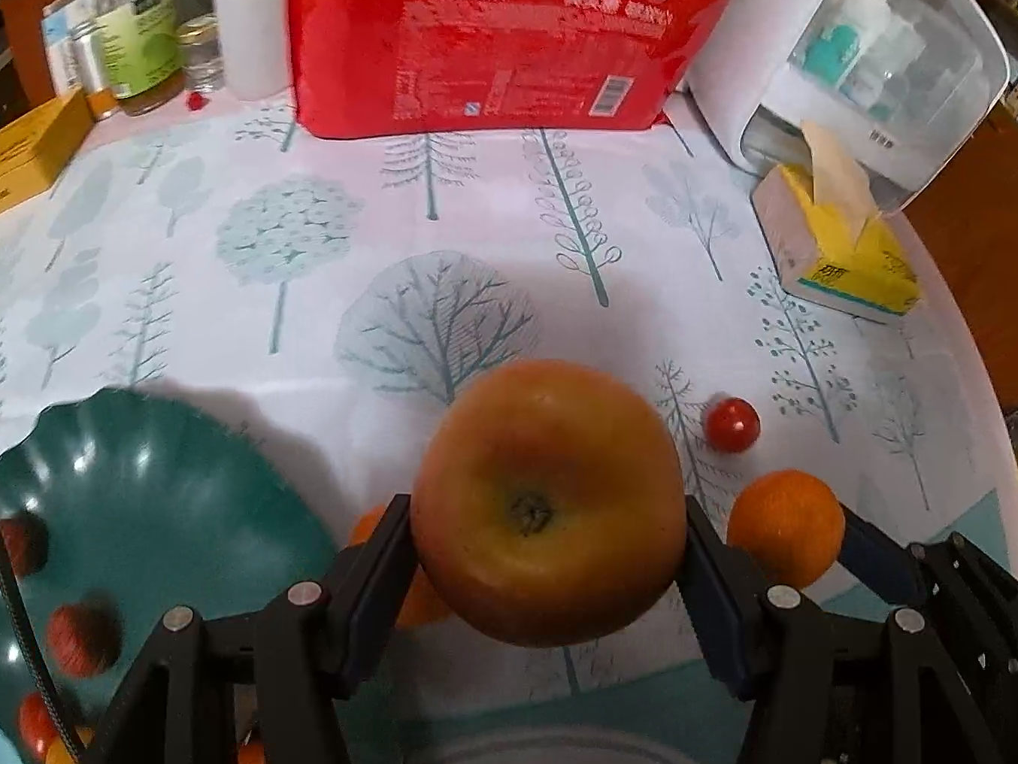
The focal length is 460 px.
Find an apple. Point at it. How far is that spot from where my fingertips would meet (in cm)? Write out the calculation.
Where the fingertips would meet: at (537, 507), depth ≈ 13.1 cm
Apple: at (546, 495), depth ≈ 9.1 cm
Forward = object depth − fingertip depth = 9.1 − 13.1 = -4.0 cm
Right of the fingertips ≈ 0.2 cm
Down from the fingertips ≈ -1.3 cm
Straight-line distance = √(forward² + right² + down²) = √((-4.0)² + 0.2² + (-1.3)²) = 4.2 cm
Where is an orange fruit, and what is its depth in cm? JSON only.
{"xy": [785, 519], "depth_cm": 11.7}
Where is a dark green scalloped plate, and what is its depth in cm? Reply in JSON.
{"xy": [162, 509], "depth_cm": 14.0}
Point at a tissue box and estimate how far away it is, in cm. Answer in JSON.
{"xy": [868, 278], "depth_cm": 26.3}
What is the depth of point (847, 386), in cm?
26.9
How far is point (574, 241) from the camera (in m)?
0.26
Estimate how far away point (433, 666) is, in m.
0.15
